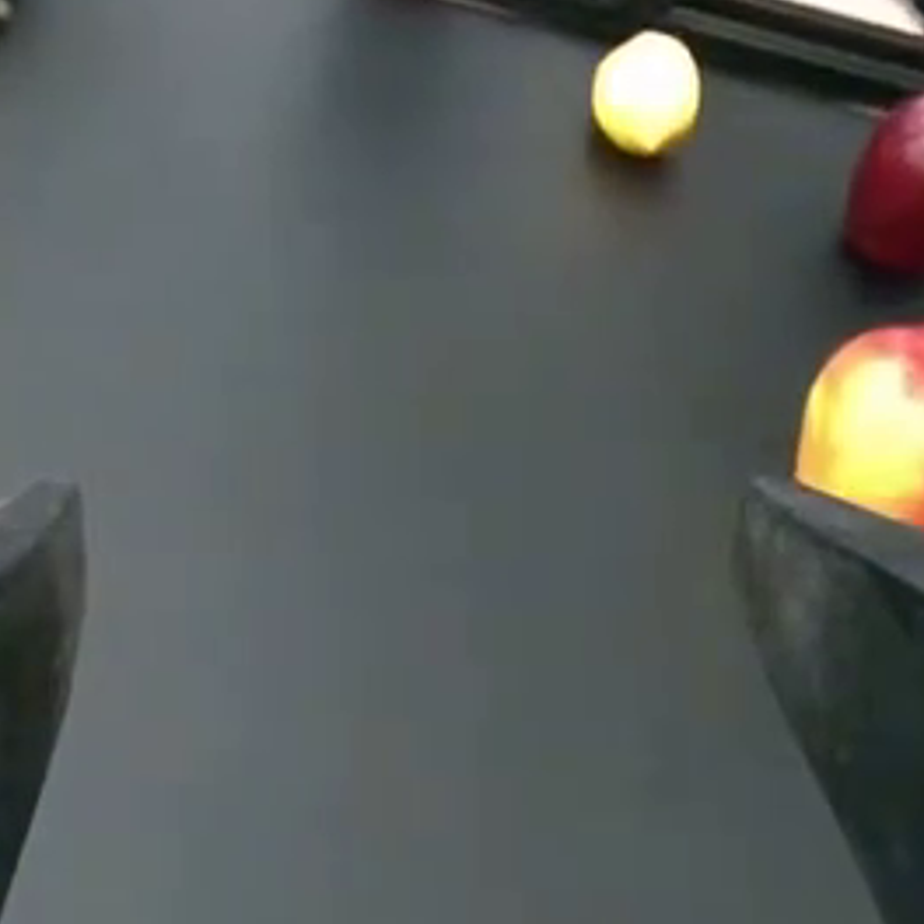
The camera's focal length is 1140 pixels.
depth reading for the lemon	21.9 in.
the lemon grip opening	2.0 in.
